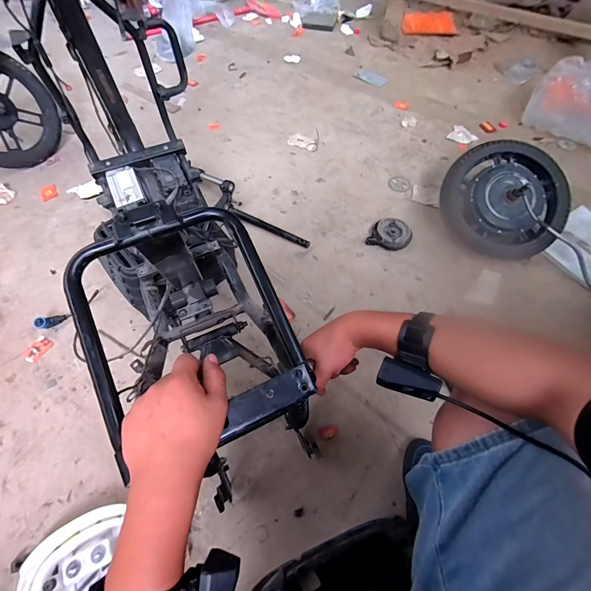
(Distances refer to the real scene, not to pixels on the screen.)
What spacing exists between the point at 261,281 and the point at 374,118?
61.09 inches

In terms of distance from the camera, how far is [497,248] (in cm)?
106.6

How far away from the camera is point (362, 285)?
3.315ft

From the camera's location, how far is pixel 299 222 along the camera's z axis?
113.4cm

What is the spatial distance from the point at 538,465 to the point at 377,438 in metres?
0.461

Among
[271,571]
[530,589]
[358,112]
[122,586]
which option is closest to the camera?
[122,586]

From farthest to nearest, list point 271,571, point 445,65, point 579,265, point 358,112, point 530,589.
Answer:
1. point 445,65
2. point 358,112
3. point 579,265
4. point 271,571
5. point 530,589

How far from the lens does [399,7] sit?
183.8cm

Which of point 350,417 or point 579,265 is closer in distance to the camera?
point 350,417

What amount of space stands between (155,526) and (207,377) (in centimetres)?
12.5

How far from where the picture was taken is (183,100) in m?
1.627

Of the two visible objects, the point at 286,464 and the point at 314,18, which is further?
the point at 314,18

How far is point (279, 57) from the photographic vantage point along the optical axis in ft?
6.166

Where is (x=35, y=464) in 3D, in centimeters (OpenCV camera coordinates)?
(-61.3, 39.9, 73.8)

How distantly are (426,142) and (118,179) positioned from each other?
1346 mm

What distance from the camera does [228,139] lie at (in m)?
1.442

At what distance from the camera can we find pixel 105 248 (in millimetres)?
370

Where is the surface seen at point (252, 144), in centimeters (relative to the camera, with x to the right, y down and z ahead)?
(-19.3, -68.4, 141.4)

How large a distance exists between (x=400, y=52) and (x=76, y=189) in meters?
2.124

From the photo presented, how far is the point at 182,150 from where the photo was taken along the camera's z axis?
2.685ft

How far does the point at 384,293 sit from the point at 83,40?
0.942 m

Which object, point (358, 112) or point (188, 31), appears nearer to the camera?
point (358, 112)

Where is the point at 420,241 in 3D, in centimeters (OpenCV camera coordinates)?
(43.6, -18.7, 109.0)
